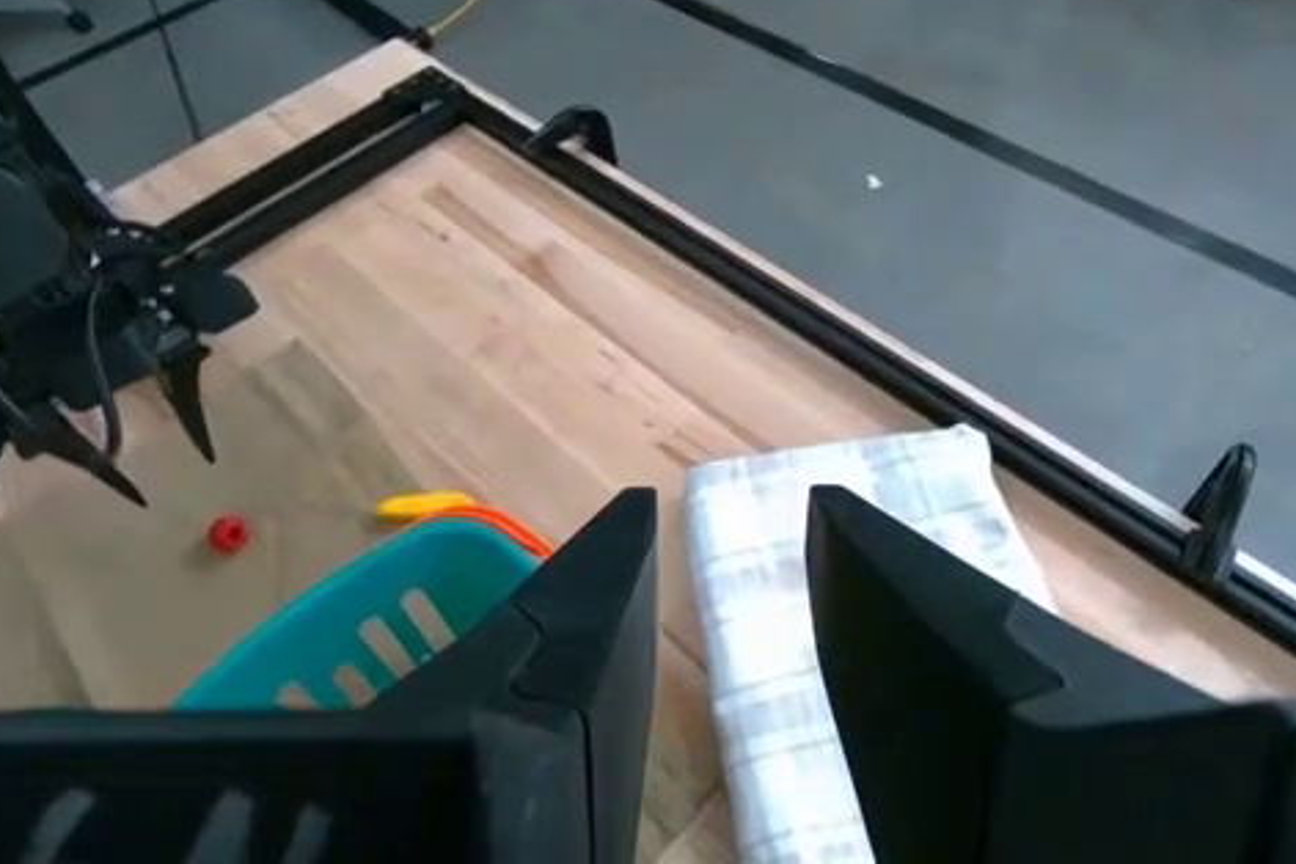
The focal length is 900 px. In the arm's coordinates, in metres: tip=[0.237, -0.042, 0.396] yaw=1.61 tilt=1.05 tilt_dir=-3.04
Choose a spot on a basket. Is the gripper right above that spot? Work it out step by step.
Basket: at (411, 592)
Spot straight below the gripper: below the image
Gap right in the image ≈ -0.192 m
Gap up in the image ≈ 0.168 m
Image right, in the arm's axes = (cos(yaw), sin(yaw)) = (cos(1.61), sin(1.61)) = (-0.039, 0.999)
Image up, in the arm's axes = (-sin(yaw), cos(yaw)) = (-0.999, -0.039)
Move = gap right × image right + gap up × image up = -0.192 × (-0.039, 0.999) + 0.168 × (-0.999, -0.039) = (-0.160, -0.198) m
Goal = tip + move = (0.237, -0.042) + (-0.160, -0.198) = (0.077, -0.240) m
Length of the move = √((-0.160)² + (-0.198)²) = 0.255 m
Lined up (within 0.02 m)? 0.255 ≥ 0.02, so no
